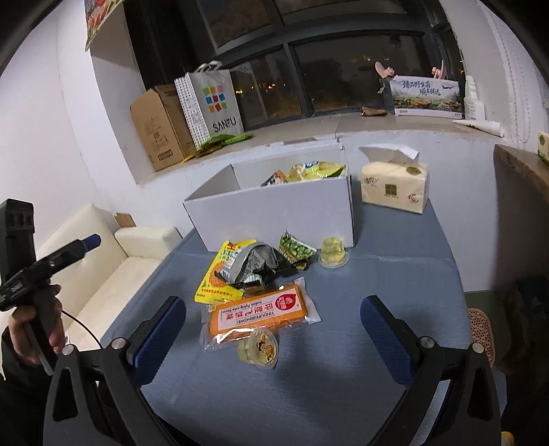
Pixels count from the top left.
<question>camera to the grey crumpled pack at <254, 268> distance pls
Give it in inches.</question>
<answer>Its depth is about 10.6 in.</answer>
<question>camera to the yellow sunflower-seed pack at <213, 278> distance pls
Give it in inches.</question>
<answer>Its depth is about 12.9 in.</answer>
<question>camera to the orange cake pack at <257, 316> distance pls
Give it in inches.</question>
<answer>Its depth is about 9.8 in.</answer>
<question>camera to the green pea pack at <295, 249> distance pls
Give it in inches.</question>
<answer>Its depth is about 11.9 in.</answer>
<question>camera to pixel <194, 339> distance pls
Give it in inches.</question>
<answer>Its depth is about 10.1 in.</answer>
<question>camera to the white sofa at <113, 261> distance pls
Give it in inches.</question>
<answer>Its depth is about 42.1 in.</answer>
